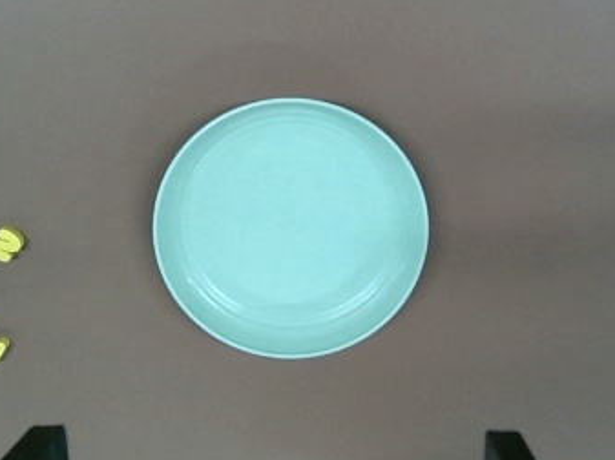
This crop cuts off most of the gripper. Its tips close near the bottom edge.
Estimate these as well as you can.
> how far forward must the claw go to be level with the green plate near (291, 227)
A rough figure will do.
Roughly 0.37 meters
